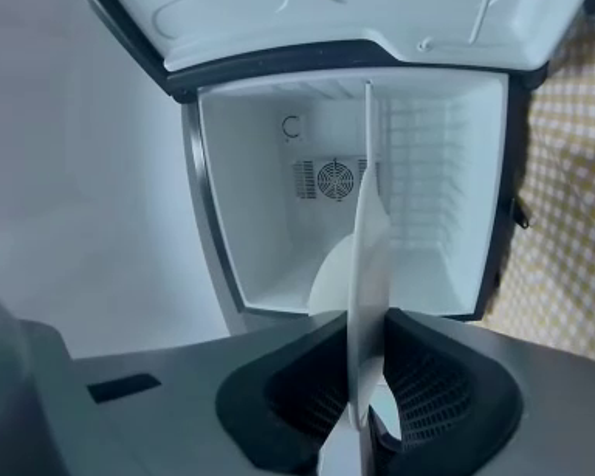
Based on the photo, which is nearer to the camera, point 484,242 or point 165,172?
point 484,242

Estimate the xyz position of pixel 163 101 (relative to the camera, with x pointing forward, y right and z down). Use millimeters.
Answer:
(1358, -918, -819)

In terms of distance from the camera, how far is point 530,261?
20.7 centimetres

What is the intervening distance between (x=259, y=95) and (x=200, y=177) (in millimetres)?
152

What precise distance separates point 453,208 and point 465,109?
0.20 metres

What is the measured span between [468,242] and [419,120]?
256mm

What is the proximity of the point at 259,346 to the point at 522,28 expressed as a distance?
10.57 inches

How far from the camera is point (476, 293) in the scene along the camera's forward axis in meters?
0.30

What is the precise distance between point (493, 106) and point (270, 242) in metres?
0.47

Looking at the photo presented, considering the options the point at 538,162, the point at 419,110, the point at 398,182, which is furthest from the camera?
the point at 398,182

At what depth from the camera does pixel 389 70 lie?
204 millimetres

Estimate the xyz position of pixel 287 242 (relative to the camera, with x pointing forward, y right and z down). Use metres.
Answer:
(0.589, -0.025, 0.012)

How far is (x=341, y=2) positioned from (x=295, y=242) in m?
0.51

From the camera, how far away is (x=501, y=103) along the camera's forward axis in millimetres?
175

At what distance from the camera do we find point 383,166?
17.56 inches

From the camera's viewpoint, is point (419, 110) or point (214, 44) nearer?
point (214, 44)

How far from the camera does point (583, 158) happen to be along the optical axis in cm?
10.3

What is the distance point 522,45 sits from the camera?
87 mm

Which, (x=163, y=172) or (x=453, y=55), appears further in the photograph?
(x=163, y=172)

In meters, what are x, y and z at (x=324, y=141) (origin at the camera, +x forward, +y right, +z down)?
(0.463, 0.050, -0.199)

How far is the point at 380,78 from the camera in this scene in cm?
22.4

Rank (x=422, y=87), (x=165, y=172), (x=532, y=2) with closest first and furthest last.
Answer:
(x=532, y=2) → (x=422, y=87) → (x=165, y=172)

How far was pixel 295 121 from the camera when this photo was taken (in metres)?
0.47
